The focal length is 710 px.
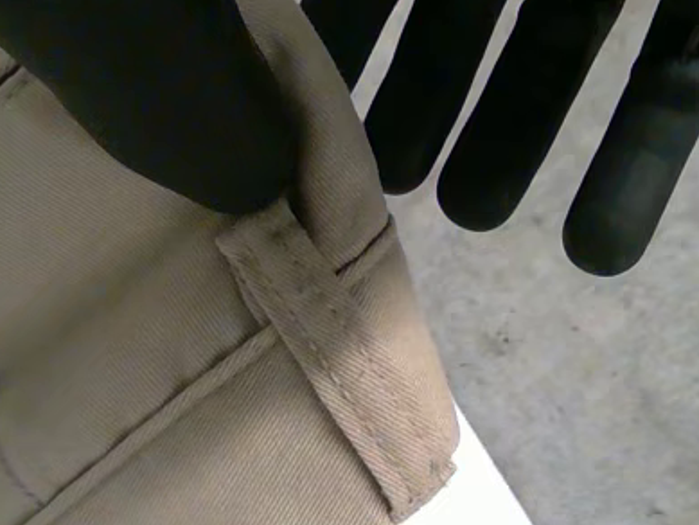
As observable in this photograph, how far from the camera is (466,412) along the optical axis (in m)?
0.697

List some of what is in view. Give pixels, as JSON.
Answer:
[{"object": "waistband", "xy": [54, 419]}]

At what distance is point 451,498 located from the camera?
0.581m

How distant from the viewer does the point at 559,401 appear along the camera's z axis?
653mm

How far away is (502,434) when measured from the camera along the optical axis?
0.682 meters

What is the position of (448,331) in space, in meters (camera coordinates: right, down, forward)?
(0.099, 0.068, 0.700)

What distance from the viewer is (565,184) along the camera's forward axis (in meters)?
0.636

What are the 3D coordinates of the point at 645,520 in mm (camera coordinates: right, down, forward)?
(267, 232, 624)

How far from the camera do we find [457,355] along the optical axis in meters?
0.697

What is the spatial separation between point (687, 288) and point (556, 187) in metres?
0.144

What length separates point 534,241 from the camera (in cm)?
65.3

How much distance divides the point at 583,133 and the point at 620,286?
14.1cm

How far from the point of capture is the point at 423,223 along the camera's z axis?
0.704 meters
